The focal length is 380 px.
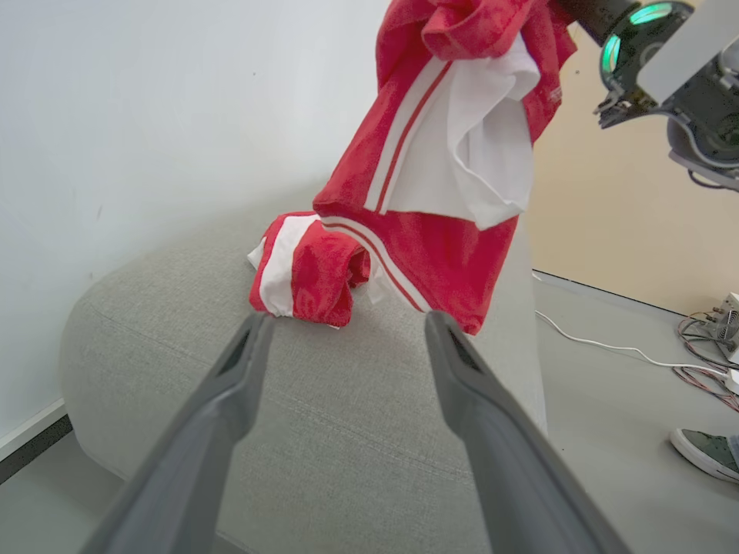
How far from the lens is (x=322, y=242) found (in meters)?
0.38

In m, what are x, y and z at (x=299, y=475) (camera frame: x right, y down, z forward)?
(-0.063, 0.179, 0.327)

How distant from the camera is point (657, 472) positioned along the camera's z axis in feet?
2.60

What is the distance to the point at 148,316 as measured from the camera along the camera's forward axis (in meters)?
0.38

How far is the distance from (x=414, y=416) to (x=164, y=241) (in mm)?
562

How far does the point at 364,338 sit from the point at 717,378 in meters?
1.32

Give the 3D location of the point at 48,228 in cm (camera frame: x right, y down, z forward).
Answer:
(-42.2, -6.6, 45.6)

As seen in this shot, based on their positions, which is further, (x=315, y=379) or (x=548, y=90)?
(x=315, y=379)

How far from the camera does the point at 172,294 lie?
40.5 cm

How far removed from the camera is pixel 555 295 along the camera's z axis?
149.6 cm

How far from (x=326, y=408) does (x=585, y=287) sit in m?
1.60

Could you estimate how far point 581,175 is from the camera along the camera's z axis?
1.47 m

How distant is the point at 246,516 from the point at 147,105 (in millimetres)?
580

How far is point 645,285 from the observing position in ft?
5.03

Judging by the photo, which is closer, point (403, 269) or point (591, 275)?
point (403, 269)

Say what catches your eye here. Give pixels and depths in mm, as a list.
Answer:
- wall (1, 191): 391 mm
- floor (616, 432): 885 mm
- seat (324, 438): 327 mm

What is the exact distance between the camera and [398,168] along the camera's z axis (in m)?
0.25
